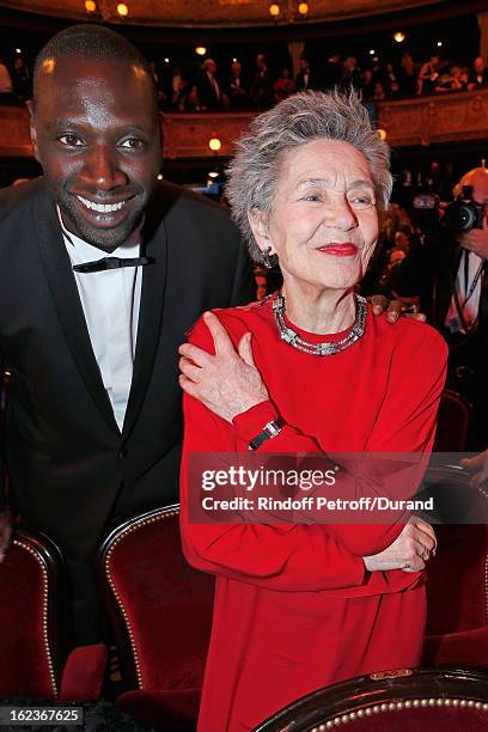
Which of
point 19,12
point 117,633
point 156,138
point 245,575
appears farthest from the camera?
point 19,12

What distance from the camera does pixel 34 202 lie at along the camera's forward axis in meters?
1.56

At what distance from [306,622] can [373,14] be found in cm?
1457

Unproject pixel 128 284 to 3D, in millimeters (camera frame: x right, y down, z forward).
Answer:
(-291, -207, 1602)

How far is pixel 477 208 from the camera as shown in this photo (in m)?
3.01

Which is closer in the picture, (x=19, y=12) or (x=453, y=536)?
(x=453, y=536)

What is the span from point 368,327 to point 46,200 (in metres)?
0.84

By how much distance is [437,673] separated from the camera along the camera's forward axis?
0.86m

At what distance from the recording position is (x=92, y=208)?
4.25 ft

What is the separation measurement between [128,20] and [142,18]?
32cm

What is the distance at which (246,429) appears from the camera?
1066 millimetres

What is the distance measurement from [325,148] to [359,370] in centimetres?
40

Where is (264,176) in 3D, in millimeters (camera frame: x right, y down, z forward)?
(38, -345, 1156)

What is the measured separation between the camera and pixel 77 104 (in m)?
1.21

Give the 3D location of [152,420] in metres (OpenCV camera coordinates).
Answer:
(-0.24, 0.14, 1.68)

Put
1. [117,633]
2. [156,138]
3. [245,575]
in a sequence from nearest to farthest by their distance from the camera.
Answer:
[245,575]
[156,138]
[117,633]

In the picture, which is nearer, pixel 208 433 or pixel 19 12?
pixel 208 433

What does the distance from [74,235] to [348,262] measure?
68cm

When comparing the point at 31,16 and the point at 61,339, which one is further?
the point at 31,16

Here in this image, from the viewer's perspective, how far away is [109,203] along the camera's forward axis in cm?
128

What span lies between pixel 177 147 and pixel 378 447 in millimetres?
12623

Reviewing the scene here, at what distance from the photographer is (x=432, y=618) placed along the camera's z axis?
181cm

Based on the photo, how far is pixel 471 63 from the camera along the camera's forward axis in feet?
42.4
